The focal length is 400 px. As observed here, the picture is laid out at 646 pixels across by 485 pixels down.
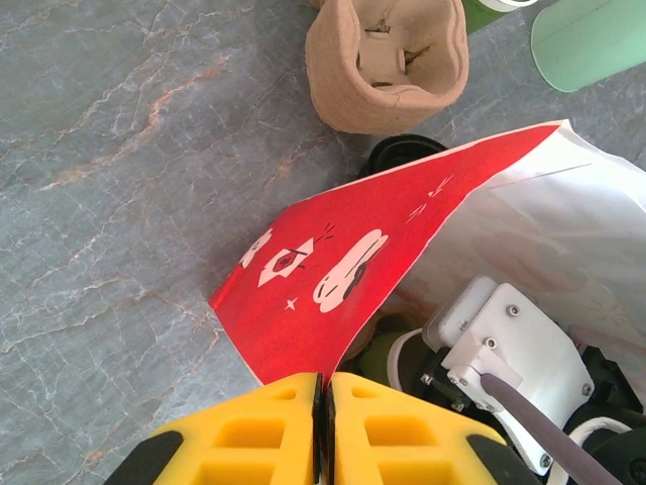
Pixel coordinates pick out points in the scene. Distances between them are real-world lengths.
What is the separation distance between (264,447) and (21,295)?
0.956 ft

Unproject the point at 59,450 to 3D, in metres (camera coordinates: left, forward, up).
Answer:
(0.188, 0.286, -0.150)

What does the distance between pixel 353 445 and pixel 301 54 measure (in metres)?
0.37

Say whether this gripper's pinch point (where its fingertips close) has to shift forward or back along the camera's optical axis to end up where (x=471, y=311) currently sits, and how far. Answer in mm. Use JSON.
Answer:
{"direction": "forward", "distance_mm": 88}

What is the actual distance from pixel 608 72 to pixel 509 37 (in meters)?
0.11

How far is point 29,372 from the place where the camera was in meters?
0.28

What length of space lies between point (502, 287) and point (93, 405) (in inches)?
11.60

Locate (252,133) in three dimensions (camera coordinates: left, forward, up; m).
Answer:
(0.057, 0.345, 0.095)

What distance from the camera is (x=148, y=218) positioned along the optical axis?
0.31 meters

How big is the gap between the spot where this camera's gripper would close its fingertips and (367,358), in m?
0.21

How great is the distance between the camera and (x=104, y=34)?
305mm

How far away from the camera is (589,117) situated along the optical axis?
1.649ft

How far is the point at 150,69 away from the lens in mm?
316

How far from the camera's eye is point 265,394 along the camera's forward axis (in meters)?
0.08

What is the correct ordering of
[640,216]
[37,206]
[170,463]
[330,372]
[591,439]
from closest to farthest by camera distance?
1. [170,463]
2. [330,372]
3. [640,216]
4. [591,439]
5. [37,206]

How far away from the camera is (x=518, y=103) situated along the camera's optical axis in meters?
0.46

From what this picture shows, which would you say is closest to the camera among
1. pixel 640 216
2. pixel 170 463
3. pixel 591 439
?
pixel 170 463

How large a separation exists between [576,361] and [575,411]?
2.4cm

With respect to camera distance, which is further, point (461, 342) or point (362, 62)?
point (362, 62)

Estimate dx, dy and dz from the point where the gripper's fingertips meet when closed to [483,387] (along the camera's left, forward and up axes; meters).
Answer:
(-0.068, 0.071, -0.025)

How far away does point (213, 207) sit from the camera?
33.1cm

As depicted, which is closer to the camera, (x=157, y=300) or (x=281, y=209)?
(x=157, y=300)

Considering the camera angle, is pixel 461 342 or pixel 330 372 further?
pixel 461 342

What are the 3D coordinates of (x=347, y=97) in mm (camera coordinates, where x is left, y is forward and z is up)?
(-21, 279, 103)

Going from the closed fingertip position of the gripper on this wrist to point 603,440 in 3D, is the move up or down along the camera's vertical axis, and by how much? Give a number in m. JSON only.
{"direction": "down", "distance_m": 0.050}

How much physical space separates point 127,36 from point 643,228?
1.161 feet

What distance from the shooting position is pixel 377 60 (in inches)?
12.37
